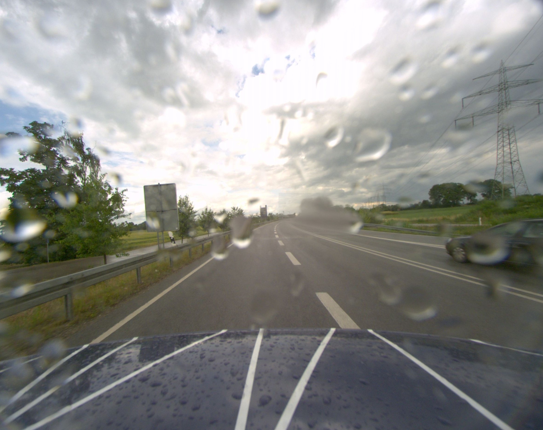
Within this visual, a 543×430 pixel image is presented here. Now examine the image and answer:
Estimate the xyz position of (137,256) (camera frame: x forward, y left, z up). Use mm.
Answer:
(21710, 14261, -4378)

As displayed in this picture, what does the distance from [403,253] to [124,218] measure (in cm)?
1498

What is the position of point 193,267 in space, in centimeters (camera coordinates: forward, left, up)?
(776, 294, -197)

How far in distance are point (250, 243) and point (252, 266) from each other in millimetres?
7725

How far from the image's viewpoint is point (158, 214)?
9.75m

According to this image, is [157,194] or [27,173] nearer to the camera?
[157,194]

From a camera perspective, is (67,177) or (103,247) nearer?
(103,247)

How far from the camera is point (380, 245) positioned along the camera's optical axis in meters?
13.0

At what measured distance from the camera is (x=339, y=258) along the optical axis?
921 cm

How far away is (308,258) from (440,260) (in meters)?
4.91

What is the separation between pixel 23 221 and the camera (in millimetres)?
23395

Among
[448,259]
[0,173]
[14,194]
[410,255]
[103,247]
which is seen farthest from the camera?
[14,194]

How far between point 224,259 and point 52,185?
32.7 m

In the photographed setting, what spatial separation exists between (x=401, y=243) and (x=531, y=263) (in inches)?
342

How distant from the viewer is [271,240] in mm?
17687

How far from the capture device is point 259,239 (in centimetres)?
1866

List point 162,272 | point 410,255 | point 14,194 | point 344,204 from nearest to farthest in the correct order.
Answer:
point 162,272 → point 410,255 → point 14,194 → point 344,204

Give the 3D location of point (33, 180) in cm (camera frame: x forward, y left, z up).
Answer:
(2351, 2775, 395)

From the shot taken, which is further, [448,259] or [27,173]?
[27,173]

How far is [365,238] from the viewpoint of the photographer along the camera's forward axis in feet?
57.4

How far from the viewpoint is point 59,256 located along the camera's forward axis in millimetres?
23542

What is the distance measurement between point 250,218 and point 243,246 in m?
58.8

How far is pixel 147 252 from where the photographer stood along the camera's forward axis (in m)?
26.4
